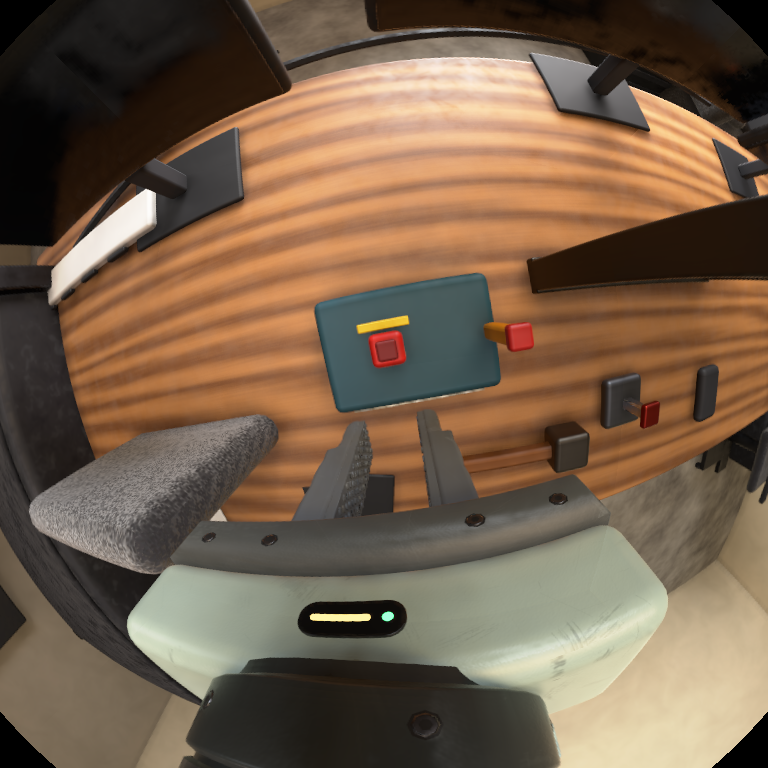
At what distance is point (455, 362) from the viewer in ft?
1.30

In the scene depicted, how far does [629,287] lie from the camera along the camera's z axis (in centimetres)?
43.2

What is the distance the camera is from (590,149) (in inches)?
14.61

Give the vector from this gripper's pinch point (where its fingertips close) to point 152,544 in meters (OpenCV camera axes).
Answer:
(-0.225, 0.122, 0.017)

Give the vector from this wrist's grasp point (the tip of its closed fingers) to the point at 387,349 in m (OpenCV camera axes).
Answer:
(-0.002, -0.073, 0.188)

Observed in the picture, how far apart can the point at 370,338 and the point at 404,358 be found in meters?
0.05

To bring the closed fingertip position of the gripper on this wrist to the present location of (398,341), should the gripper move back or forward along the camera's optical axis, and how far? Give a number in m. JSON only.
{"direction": "forward", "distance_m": 0.194}

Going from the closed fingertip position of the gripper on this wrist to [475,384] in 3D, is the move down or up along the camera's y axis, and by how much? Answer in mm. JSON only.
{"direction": "up", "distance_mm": 30}

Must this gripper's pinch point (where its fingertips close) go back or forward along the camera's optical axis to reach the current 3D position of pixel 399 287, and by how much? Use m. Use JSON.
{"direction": "forward", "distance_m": 0.198}

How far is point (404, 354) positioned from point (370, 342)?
0.05 meters

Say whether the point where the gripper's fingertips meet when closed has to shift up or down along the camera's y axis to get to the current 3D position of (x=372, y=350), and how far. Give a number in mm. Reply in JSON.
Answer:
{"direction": "up", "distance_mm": 73}

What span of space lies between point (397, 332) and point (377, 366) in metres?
0.05

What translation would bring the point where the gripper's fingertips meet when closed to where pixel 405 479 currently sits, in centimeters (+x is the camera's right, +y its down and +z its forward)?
(3.3, 14.5, 35.7)

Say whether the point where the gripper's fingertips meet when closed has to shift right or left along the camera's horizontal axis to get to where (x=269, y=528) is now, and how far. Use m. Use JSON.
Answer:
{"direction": "left", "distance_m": 0.037}

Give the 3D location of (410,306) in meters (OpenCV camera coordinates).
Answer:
(0.034, -0.100, 0.383)

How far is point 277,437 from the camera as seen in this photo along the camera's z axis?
52.8 cm

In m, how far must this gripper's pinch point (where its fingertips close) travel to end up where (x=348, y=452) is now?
0.05

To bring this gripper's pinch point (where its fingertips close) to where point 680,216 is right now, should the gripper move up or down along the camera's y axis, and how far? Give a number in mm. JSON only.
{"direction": "up", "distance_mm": 155}

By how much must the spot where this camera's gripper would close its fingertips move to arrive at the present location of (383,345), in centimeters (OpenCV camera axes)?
(-0.7, -7.7, 18.7)

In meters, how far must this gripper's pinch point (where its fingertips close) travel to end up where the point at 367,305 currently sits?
0.24
